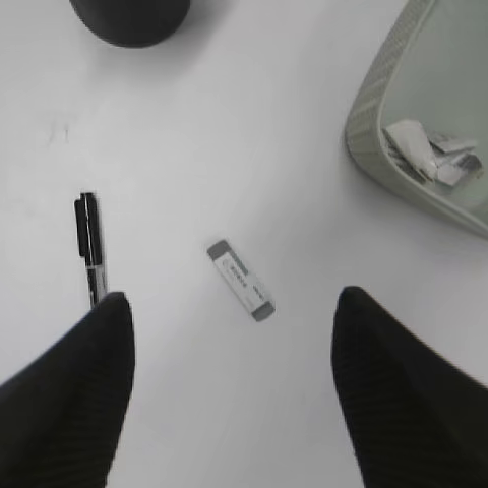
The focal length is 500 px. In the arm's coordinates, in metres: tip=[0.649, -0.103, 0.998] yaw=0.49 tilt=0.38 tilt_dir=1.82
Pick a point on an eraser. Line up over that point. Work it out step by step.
Eraser: pixel (243, 282)
Going straight down, the gripper lands at: (200, 242)
Gap right in the picture ≈ 0.028 m
Gap up in the picture ≈ -0.026 m
Picture right, in the arm's axes = (cos(yaw), sin(yaw)) = (cos(0.49), sin(0.49)) = (0.882, 0.471)
Picture up, in the arm's axes = (-sin(yaw), cos(yaw)) = (-0.471, 0.882)
Move = gap right × picture right + gap up × picture up = 0.028 × (0.882, 0.471) + (-0.026) × (-0.471, 0.882) = (0.037, -0.010) m
Target = tip + move = (0.649, -0.103) + (0.037, -0.010) = (0.686, -0.113) m
Distance to move = √(0.037² + (-0.010)²) = 0.038 m
Lined up to begin with (within 0.02 m)? 0.038 ≥ 0.02, so no
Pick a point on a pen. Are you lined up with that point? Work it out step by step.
Pen: pixel (89, 241)
Going straight down, the gripper lands at: (200, 242)
Gap right in the picture ≈ -0.070 m
Gap up in the picture ≈ 0.002 m
Picture right, in the arm's axes = (cos(yaw), sin(yaw)) = (cos(0.49), sin(0.49)) = (0.882, 0.471)
Picture up, in the arm's axes = (-sin(yaw), cos(yaw)) = (-0.471, 0.882)
Move = gap right × picture right + gap up × picture up = -0.070 × (0.882, 0.471) + 0.002 × (-0.471, 0.882) = (-0.063, -0.031) m
Target = tip + move = (0.649, -0.103) + (-0.063, -0.031) = (0.586, -0.134) m
Distance to move = √((-0.063)² + (-0.031)²) = 0.070 m
Lined up (within 0.02 m)? 0.070 ≥ 0.02, so no
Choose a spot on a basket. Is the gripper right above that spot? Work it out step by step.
Basket: pixel (467, 68)
Going straight down, the gripper lands at: (200, 242)
Gap right in the picture ≈ 0.183 m
Gap up in the picture ≈ 0.118 m
Picture right, in the arm's axes = (cos(yaw), sin(yaw)) = (cos(0.49), sin(0.49)) = (0.882, 0.471)
Picture up, in the arm's axes = (-sin(yaw), cos(yaw)) = (-0.471, 0.882)
Move = gap right × picture right + gap up × picture up = 0.183 × (0.882, 0.471) + 0.118 × (-0.471, 0.882) = (0.106, 0.190) m
Target = tip + move = (0.649, -0.103) + (0.106, 0.190) = (0.755, 0.087) m
Distance to move = √(0.106² + 0.190²) = 0.218 m
Lined up (within 0.02 m)? 0.218 ≥ 0.02, so no
